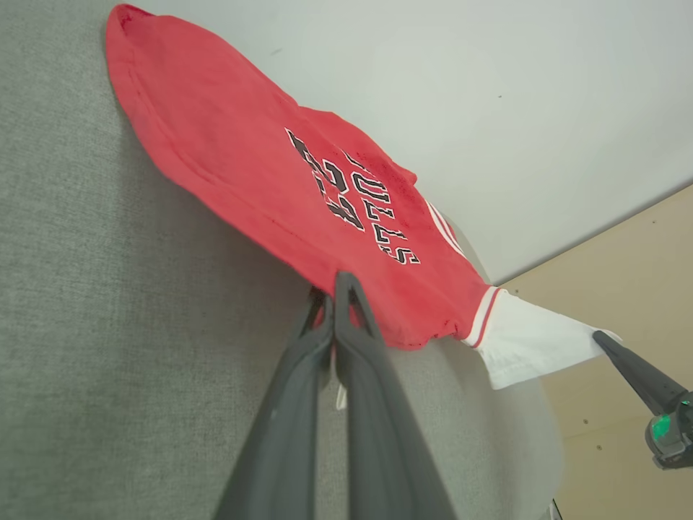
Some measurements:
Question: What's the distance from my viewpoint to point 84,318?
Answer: Point 84,318 lies at roughly 5.6 inches from the camera.

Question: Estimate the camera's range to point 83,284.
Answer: The depth of point 83,284 is 5.9 inches.

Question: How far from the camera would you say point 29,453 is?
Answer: Point 29,453 is at a depth of 4.3 inches.

